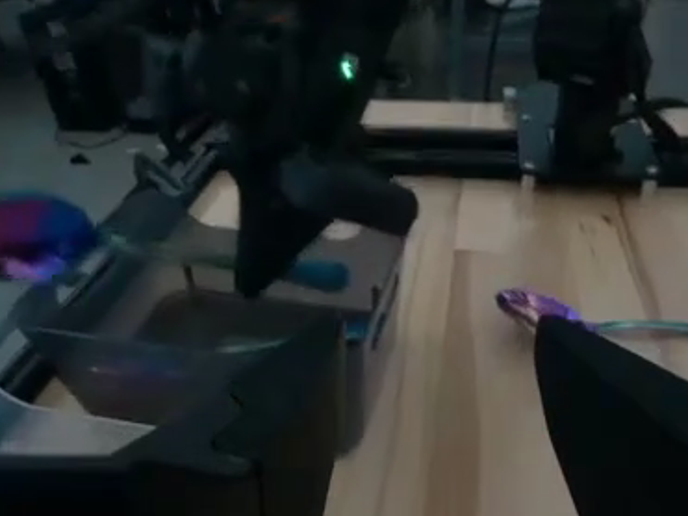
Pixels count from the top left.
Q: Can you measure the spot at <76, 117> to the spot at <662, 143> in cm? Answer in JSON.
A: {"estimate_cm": 287.7}
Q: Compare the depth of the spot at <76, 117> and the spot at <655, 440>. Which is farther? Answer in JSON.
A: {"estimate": "spot at <76, 117>"}
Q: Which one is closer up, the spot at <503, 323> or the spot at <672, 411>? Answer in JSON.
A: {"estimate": "spot at <672, 411>"}
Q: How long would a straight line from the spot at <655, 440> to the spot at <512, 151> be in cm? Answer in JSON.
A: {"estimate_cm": 54.6}
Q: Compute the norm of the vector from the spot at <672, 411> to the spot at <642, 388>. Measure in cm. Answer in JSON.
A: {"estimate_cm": 0.6}
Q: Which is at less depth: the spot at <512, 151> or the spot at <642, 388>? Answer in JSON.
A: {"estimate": "spot at <642, 388>"}
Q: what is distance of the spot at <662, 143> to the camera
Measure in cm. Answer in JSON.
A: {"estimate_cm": 54.0}
